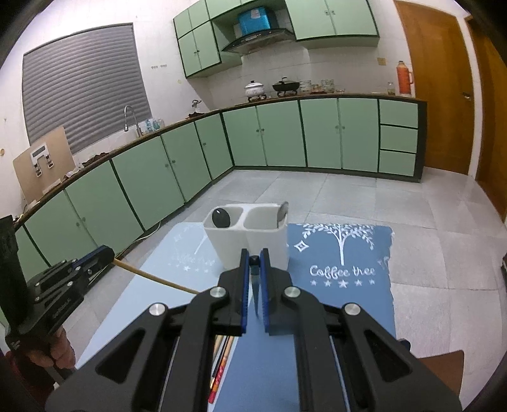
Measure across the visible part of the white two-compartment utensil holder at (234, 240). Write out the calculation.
Actual size ≈ 14.3 cm
Edge pixels: (207, 236), (287, 235)
Size in the image = sqrt((287 - 207)^2 + (236 - 235)^2) = 80 px
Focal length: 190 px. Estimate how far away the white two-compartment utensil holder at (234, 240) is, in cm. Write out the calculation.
Depth = focal length * actual size / size in the image = 190 * 14.3 / 80 = 34.0 cm
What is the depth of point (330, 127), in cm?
155.8
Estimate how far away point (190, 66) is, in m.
1.930
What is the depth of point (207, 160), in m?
1.990
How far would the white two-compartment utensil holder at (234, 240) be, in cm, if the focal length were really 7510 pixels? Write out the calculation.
Depth = focal length * actual size / size in the image = 7510 * 14.3 / 80 = 1342.4 cm
